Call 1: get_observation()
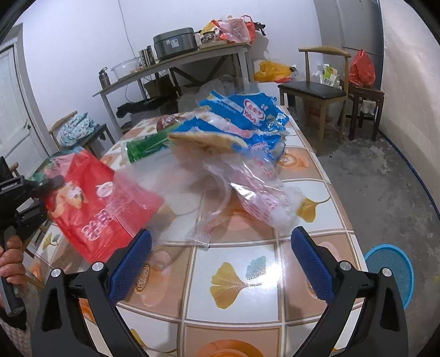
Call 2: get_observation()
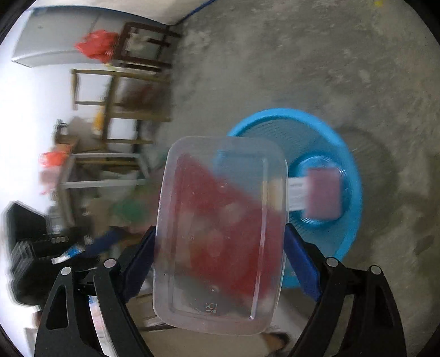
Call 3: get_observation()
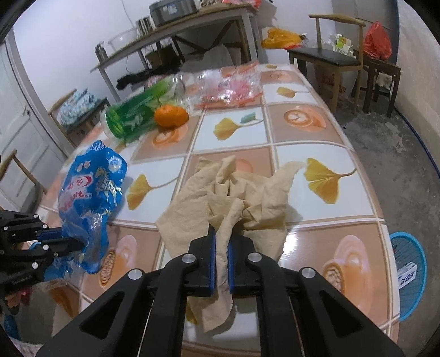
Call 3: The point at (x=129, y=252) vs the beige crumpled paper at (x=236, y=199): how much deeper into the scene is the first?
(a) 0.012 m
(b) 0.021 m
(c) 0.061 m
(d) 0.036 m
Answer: (d) 0.036 m
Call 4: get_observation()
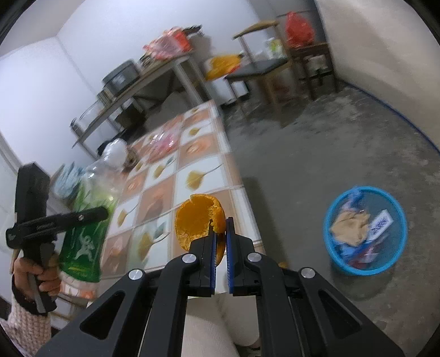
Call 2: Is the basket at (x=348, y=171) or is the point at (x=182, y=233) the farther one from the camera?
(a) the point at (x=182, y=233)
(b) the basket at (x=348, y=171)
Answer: (b) the basket at (x=348, y=171)
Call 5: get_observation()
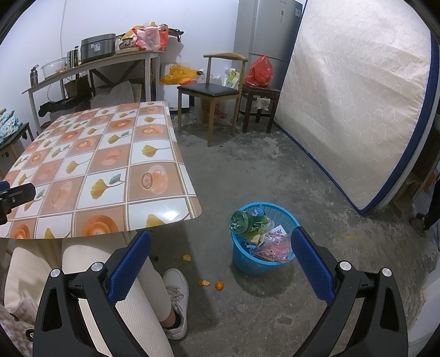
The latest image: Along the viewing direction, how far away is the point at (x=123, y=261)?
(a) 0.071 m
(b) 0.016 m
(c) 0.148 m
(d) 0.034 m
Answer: (a) 0.071 m
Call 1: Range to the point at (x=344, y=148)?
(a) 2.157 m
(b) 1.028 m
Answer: (b) 1.028 m
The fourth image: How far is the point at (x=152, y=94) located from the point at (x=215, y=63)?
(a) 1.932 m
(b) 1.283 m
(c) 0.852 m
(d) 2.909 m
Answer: (c) 0.852 m
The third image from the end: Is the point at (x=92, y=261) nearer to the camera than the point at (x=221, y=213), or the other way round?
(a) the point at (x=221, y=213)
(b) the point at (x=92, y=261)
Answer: (a) the point at (x=221, y=213)
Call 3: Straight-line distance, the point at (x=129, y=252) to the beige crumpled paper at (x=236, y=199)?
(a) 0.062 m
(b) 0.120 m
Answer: (b) 0.120 m
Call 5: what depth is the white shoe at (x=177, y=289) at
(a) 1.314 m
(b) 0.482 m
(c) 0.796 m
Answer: (b) 0.482 m
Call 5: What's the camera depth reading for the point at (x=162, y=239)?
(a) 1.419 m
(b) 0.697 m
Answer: (b) 0.697 m
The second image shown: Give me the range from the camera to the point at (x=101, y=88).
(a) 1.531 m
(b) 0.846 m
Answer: (a) 1.531 m
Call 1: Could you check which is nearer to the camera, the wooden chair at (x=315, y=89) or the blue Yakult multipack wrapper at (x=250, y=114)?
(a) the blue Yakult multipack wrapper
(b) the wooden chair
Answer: (a) the blue Yakult multipack wrapper
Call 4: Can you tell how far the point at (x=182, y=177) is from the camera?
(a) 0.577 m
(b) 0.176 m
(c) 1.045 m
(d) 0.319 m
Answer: (d) 0.319 m
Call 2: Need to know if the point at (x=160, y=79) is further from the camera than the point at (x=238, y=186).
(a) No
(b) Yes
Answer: (b) Yes
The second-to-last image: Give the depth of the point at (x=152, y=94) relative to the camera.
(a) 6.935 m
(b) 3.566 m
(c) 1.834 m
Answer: (c) 1.834 m
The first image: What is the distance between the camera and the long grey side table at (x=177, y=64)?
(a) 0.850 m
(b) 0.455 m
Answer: (a) 0.850 m
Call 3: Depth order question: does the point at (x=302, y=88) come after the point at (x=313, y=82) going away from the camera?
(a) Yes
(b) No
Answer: (b) No
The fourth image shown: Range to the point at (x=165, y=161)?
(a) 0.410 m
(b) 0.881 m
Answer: (a) 0.410 m
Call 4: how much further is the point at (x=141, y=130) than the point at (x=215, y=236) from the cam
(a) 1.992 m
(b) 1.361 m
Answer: (b) 1.361 m
